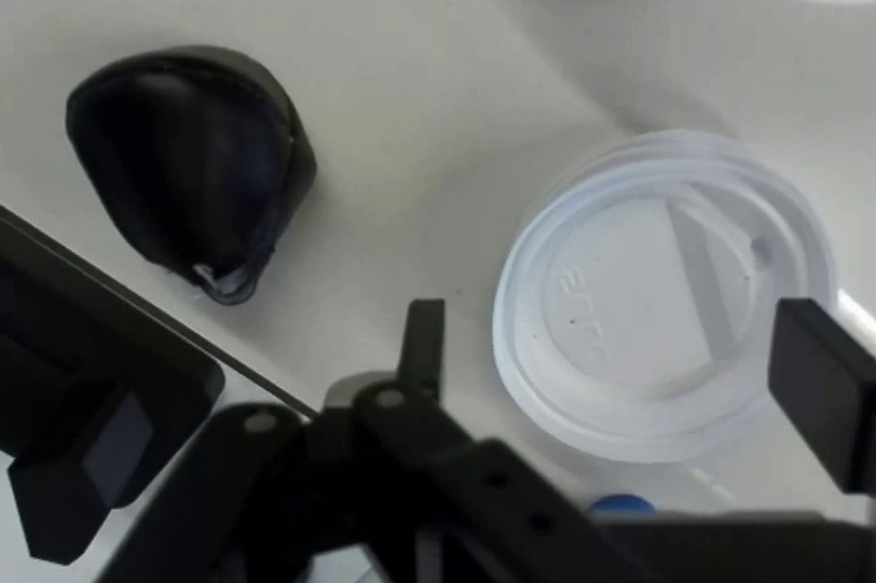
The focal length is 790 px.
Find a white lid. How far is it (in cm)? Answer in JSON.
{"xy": [671, 238], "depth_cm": 23.9}
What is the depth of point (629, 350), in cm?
25.5
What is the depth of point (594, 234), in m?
0.238
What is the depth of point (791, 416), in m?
0.156
